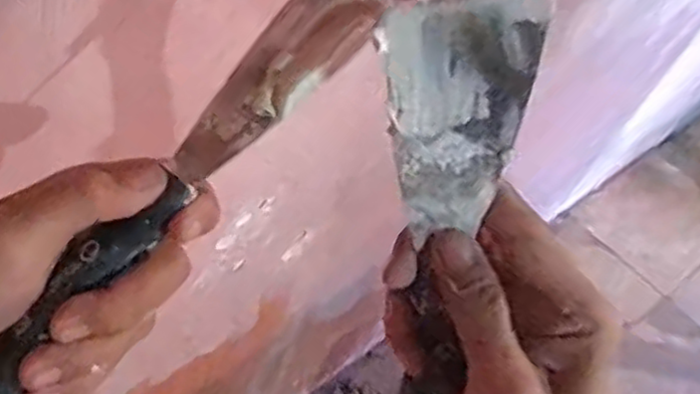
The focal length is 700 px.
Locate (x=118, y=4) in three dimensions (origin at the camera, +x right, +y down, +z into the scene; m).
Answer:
(-0.106, -0.089, 0.305)

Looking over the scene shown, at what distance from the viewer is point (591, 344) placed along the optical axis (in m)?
0.27

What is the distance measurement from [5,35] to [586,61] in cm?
89.5

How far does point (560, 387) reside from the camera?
0.27m

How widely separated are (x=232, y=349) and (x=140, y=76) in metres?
0.61

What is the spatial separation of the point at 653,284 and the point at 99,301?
6.225 feet

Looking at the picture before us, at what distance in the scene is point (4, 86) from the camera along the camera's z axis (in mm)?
287

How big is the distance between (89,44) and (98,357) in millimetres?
155

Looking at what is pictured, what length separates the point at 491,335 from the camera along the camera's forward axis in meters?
0.26

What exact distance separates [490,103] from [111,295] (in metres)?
0.14

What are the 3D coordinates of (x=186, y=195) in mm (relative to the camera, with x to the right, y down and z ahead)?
(-57, 0, 234)

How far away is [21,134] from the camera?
31.7 cm

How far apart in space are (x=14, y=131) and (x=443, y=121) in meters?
0.20

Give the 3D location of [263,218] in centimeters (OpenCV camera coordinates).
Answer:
(-8.2, 1.9, 63.5)

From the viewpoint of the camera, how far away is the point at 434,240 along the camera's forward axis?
10.64 inches

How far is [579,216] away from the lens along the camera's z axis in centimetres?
210.5

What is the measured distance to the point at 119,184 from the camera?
8.82 inches

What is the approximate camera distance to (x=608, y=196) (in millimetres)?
2197
